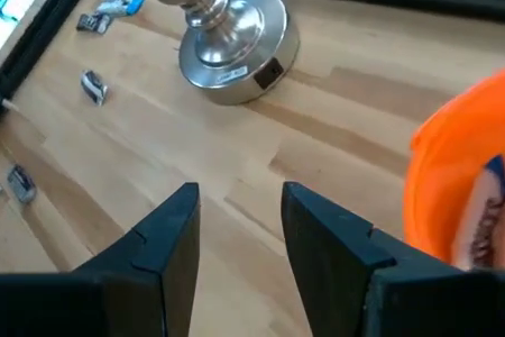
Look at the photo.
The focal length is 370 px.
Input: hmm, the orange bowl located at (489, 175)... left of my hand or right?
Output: The orange bowl located at (489, 175)? right.
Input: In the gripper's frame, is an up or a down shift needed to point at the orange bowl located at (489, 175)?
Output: It's down in the gripper's frame.
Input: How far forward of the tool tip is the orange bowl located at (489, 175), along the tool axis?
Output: Approx. 3.7 in.
